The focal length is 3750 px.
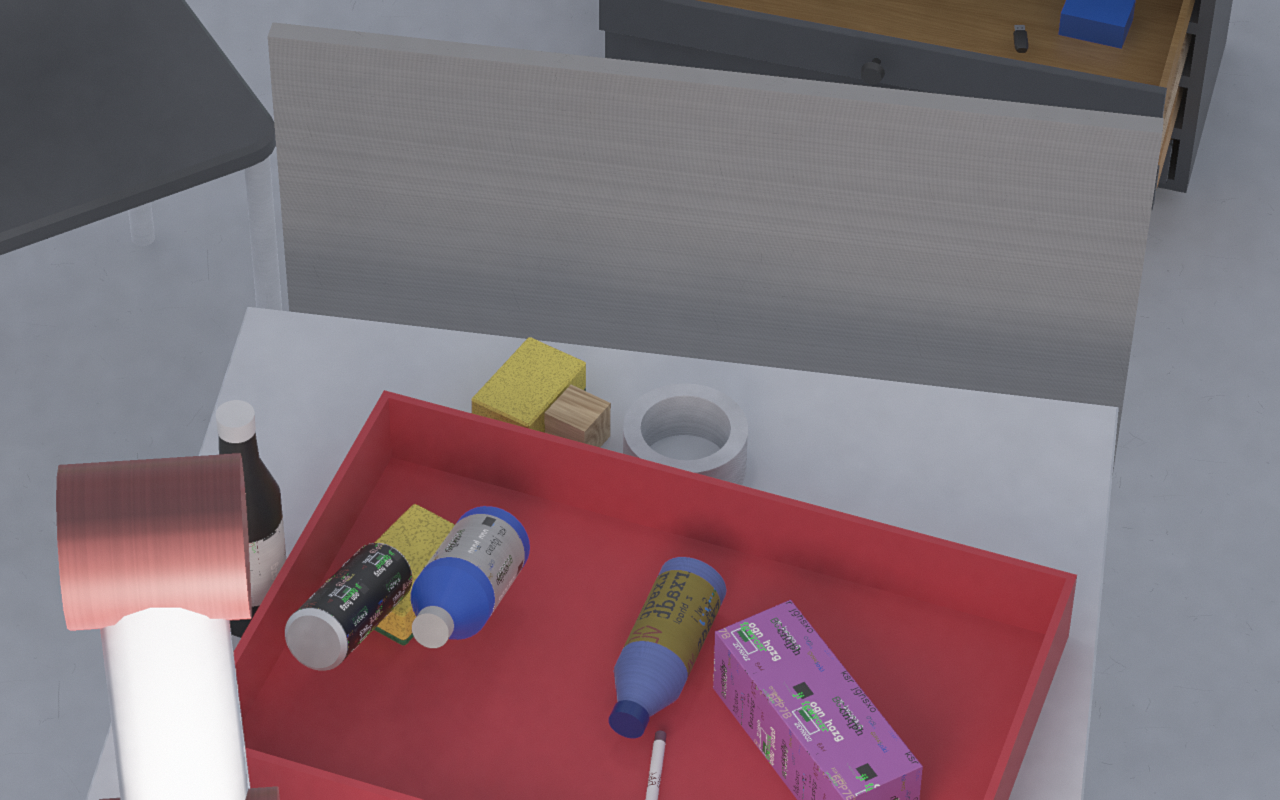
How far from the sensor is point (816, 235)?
3386 mm

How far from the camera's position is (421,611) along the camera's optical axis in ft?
9.53

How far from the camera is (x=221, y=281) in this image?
14.565 ft

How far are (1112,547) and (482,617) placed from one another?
1.38 metres

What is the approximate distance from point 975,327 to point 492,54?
51.6 centimetres

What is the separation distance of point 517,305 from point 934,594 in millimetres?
619

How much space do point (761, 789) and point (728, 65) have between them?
160.2 centimetres

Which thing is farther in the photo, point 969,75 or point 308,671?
point 969,75

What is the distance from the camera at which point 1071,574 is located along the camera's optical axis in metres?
3.00

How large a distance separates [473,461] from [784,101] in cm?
43.1

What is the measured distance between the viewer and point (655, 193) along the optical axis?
337.9cm

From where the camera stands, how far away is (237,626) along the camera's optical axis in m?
3.04

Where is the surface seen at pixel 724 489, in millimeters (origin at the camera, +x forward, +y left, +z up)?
(3066, -69, -73)

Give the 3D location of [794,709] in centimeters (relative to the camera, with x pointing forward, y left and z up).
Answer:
(290.1, -12.0, -24.0)

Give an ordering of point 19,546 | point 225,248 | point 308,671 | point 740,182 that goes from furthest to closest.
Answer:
1. point 225,248
2. point 19,546
3. point 740,182
4. point 308,671

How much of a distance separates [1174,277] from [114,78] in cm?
130.0

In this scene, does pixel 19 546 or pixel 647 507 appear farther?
pixel 19 546

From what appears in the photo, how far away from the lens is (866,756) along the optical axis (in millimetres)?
2869

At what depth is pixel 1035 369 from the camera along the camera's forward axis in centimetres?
346.2

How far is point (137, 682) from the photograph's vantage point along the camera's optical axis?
2170 millimetres

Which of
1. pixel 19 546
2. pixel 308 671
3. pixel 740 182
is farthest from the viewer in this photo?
pixel 19 546

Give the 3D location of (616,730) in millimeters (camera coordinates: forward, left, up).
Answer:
(2951, 19, -260)
